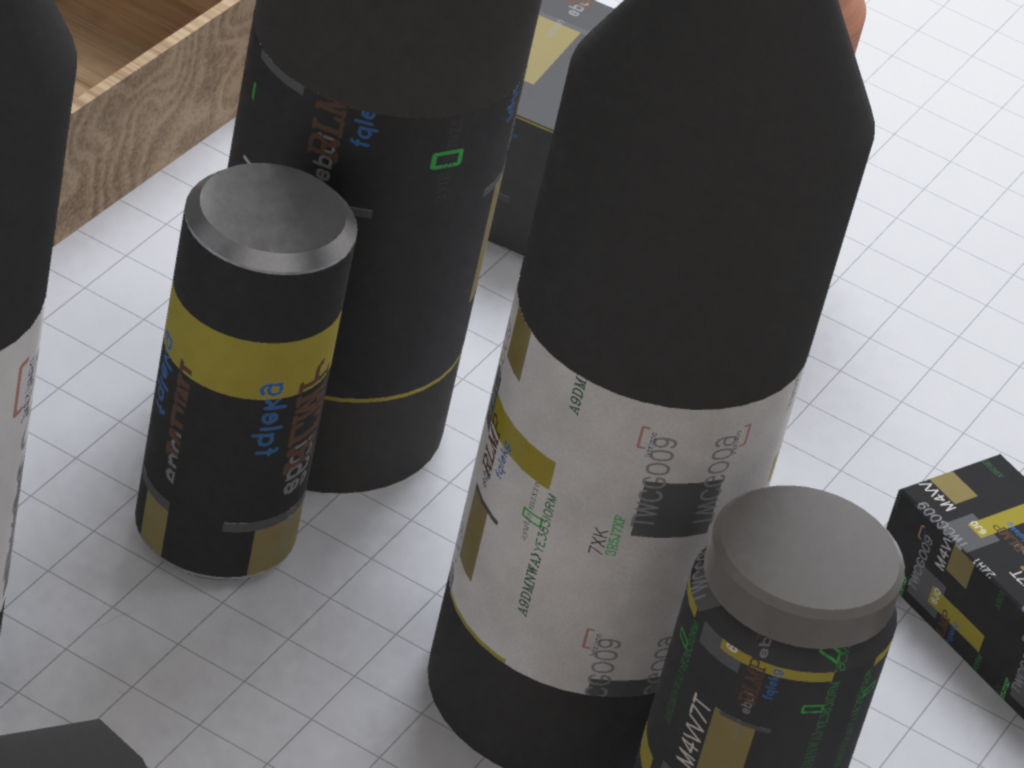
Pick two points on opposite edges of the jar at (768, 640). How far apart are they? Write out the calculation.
Real size ≈ 5.9 cm
Opposite edges: (678, 614), (880, 673)
Size in the image = √((880 − 678)² + (673 − 614)²) = 210 px
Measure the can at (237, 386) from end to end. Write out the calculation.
Real size ≈ 13.9 cm
Opposite edges: (200, 576), (281, 165)
Size in the image = √((281 − 200)² + (576 − 165)²) = 419 px
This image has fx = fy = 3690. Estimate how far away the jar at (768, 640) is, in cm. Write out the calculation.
Distance = focal length × real size ÷ size in the image = 3690 × 5.9 ÷ 210 = 103.7 cm
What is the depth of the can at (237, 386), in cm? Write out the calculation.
Distance = focal length × real size ÷ size in the image = 3690 × 13.9 ÷ 419 = 122.4 cm
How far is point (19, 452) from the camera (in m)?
1.06
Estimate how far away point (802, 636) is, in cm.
101.8
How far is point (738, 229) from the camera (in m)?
1.01
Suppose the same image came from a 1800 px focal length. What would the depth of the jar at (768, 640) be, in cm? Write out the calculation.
Distance = focal length × real size ÷ size in the image = 1800 × 5.9 ÷ 210 = 50.6 cm
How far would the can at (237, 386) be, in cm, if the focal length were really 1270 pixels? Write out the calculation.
Distance = focal length × real size ÷ size in the image = 1270 × 13.9 ÷ 419 = 42.1 cm
